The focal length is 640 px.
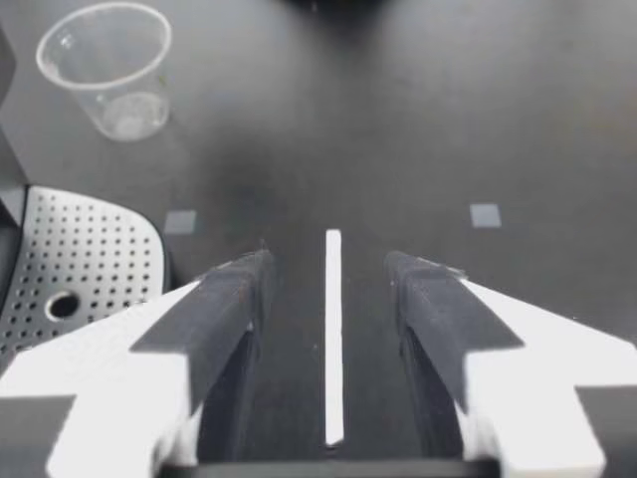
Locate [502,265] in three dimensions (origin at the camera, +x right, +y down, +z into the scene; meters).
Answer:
(0.104, 0.019, 0.402)

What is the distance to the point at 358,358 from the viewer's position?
14.50 inches

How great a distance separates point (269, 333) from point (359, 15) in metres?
0.301

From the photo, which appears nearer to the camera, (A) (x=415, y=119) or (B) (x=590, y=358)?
(B) (x=590, y=358)

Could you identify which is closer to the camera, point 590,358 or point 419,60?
point 590,358

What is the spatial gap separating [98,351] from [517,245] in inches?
14.50

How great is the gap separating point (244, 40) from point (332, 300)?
0.254 meters

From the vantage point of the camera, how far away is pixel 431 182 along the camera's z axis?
1.442 feet

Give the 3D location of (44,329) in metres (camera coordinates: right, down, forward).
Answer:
(-0.163, 0.052, 0.352)

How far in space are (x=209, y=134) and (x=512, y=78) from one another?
237mm

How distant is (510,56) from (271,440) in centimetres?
35.1

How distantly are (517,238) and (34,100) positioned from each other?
378 millimetres

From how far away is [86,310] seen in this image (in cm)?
35.8

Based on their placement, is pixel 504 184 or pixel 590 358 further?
pixel 504 184

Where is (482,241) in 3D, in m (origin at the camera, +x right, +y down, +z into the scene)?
(0.093, 0.004, 0.412)

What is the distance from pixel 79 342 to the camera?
7.2cm

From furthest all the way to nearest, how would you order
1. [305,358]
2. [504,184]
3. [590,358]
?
[504,184], [305,358], [590,358]

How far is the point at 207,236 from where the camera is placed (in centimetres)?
41.9

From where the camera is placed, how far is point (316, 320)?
38.3 cm

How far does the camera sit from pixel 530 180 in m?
0.439

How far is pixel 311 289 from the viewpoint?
15.55 inches

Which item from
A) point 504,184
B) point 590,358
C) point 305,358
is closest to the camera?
point 590,358

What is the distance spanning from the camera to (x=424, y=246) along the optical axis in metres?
0.411
